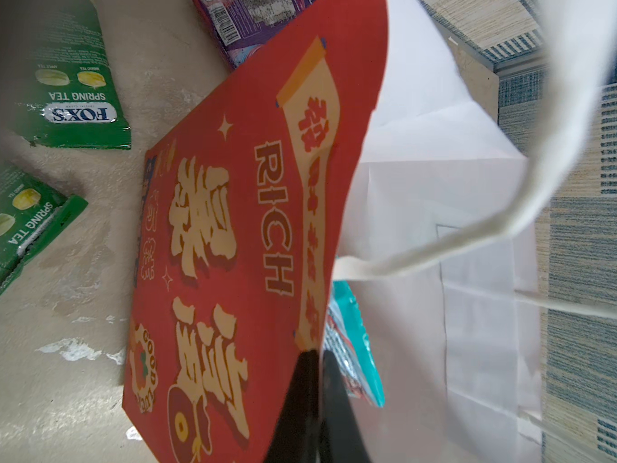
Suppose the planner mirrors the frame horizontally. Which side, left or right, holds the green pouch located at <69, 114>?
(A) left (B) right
(B)

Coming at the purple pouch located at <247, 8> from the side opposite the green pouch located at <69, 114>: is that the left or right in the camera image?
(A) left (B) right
(B)

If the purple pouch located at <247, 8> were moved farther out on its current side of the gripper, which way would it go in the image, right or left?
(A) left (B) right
(A)

